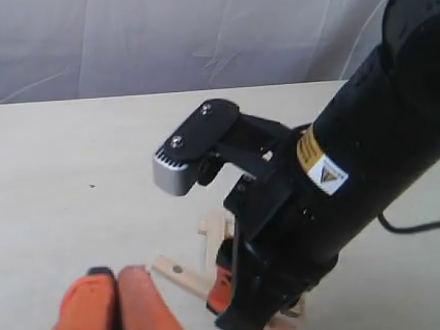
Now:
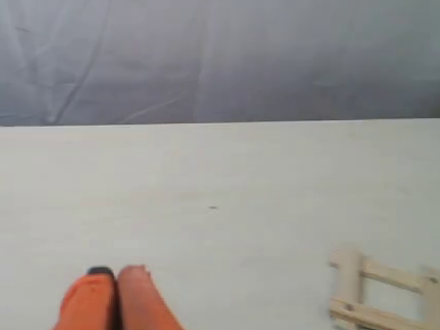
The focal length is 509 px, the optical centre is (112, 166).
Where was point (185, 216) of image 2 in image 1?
[64, 196]
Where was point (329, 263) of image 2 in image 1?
[198, 230]
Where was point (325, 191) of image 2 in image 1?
hidden
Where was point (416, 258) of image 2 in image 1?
hidden
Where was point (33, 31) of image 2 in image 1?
out of view
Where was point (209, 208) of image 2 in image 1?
[88, 186]
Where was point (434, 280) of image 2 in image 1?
hidden
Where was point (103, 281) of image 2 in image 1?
on the gripper
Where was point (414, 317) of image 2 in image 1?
hidden
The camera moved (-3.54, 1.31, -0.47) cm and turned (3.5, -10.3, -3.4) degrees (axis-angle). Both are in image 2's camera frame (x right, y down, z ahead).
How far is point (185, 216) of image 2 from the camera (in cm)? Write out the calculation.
Same point in image 1: (64, 196)
Lens distortion: small
With the camera's turn undone = (64, 196) rotated by (-3.5, 10.3, 3.4) degrees = (153, 227)
Disparity in x = 153 - 185 = -32 px
Pixels from centre = 153 - 112 = 41 px
Depth = (focal length × move right - pixels from centre × move ahead) / disparity = (509 × (-3.54) - 41 × (-0.47)) / (-32) = (-1801.86 - (-19.27)) / (-32) = -1782.59 / (-32) = 55.7 cm
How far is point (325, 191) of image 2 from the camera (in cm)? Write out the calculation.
Same point in image 1: hidden, so can't triangulate
Estimated depth ≈ 63.7 cm
